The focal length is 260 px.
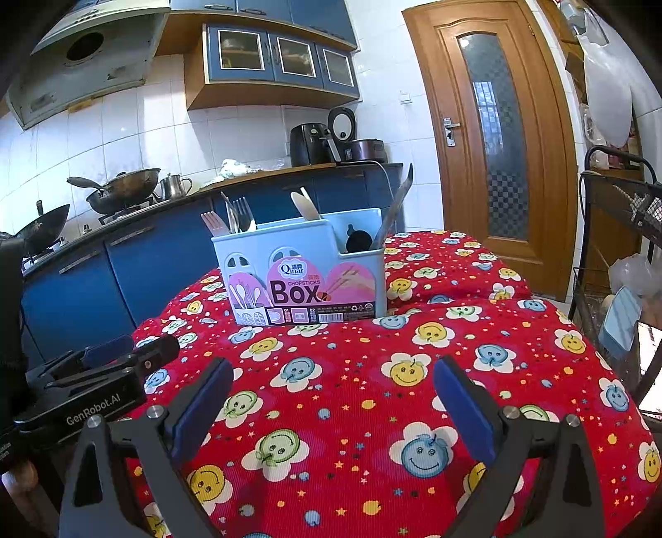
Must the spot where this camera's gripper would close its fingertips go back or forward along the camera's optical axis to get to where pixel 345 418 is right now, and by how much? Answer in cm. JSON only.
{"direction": "forward", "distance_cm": 2.1}

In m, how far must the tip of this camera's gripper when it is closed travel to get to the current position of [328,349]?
0.095

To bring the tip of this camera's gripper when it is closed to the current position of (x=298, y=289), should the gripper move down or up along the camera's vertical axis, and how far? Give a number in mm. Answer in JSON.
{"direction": "up", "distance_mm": 34}

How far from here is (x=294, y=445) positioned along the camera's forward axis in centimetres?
13.5

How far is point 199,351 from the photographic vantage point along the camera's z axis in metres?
0.250

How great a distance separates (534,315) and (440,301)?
0.125 metres

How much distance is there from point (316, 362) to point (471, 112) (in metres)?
1.547

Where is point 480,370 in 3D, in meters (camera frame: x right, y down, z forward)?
(0.112, 0.062, 0.160)

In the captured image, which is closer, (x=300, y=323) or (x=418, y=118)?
(x=300, y=323)

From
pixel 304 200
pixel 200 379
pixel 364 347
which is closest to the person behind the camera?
pixel 200 379

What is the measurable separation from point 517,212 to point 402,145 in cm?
83.7

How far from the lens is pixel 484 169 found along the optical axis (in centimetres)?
113.5

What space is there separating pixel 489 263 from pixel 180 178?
1249 mm

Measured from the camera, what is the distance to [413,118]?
50.52 inches

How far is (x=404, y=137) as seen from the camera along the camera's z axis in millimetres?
1385

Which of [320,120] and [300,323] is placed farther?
[320,120]

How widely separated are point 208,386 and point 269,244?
0.186m

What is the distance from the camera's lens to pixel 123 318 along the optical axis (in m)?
0.575

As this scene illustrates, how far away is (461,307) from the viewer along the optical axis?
0.239 metres

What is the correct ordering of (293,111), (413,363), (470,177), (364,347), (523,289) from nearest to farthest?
(413,363)
(364,347)
(523,289)
(470,177)
(293,111)

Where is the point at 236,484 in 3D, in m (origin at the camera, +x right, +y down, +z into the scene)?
(-0.057, 0.117, 0.109)

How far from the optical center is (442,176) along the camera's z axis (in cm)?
132.7

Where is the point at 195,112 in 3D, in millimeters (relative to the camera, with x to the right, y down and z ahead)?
(-734, -937, 973)

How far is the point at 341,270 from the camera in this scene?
0.826 feet

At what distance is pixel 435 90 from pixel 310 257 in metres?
1.541

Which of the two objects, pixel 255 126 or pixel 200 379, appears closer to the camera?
pixel 200 379

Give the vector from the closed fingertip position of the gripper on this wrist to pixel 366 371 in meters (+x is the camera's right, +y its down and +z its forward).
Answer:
(0.026, 0.029, 0.059)
